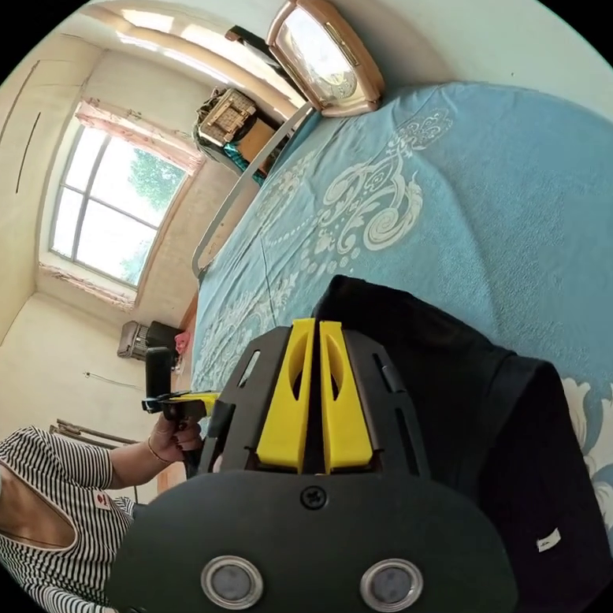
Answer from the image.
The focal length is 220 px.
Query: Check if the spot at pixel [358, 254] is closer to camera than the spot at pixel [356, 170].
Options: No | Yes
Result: Yes
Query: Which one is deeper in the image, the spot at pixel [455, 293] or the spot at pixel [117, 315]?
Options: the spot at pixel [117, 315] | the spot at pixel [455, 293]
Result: the spot at pixel [117, 315]
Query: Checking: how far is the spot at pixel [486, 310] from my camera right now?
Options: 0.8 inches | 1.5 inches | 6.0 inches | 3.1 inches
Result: 6.0 inches
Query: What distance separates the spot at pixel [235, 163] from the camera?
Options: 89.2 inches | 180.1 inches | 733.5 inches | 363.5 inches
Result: 89.2 inches
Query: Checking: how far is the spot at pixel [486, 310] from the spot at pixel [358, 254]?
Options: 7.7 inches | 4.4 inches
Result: 7.7 inches
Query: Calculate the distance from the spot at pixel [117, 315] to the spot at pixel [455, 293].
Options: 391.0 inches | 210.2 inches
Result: 210.2 inches
